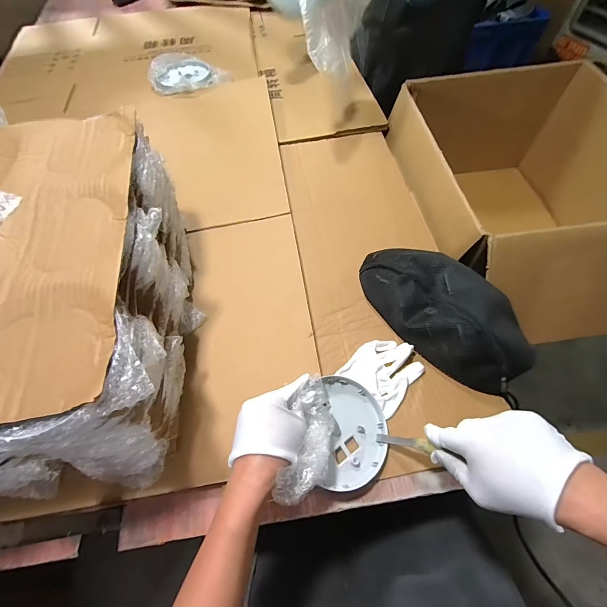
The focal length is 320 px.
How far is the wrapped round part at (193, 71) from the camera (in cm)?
83.3
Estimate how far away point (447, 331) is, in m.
0.456
